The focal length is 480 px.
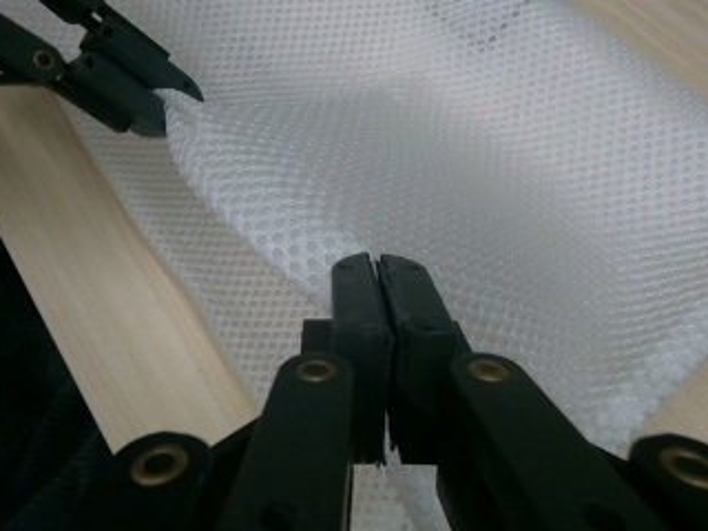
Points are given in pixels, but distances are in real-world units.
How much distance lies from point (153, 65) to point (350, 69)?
2.94 inches

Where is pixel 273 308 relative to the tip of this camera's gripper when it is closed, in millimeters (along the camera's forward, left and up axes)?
(58, 33, -9)

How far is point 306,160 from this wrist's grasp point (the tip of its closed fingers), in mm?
50

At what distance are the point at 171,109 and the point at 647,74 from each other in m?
0.167

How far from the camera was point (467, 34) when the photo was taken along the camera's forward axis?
7.44 inches

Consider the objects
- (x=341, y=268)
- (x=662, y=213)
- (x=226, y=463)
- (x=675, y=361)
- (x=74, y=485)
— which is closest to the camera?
(x=226, y=463)

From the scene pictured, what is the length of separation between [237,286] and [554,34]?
0.498 feet

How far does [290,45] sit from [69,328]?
0.143 metres

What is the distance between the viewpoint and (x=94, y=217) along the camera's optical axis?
20.0 centimetres

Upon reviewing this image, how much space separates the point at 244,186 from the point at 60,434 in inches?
6.02

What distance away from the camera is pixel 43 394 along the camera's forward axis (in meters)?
0.207

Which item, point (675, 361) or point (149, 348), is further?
point (149, 348)

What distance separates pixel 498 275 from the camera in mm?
150

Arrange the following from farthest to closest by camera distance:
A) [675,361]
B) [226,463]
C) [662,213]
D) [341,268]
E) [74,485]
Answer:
[74,485], [662,213], [675,361], [341,268], [226,463]

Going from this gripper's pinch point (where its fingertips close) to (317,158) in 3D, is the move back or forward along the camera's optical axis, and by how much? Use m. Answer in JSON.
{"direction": "forward", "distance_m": 0.032}

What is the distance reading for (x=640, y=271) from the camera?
0.525ft

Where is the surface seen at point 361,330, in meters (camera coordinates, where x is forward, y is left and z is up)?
(0.073, -0.001, -0.010)

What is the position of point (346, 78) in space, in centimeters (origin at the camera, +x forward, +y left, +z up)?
(18.6, 0.3, 7.3)

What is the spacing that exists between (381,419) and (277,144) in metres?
0.090

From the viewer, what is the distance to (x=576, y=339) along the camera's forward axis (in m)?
0.148

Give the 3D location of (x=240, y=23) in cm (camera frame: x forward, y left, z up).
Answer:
(19.2, 4.6, 9.8)

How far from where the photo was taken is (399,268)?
9.0cm

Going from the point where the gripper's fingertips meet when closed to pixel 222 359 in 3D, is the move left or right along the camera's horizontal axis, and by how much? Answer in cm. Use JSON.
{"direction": "left", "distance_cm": 5.4}

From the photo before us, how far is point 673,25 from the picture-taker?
20.4cm

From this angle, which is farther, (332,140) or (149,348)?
(149,348)

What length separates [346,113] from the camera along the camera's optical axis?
17.4 centimetres

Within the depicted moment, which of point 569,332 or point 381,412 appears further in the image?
point 569,332
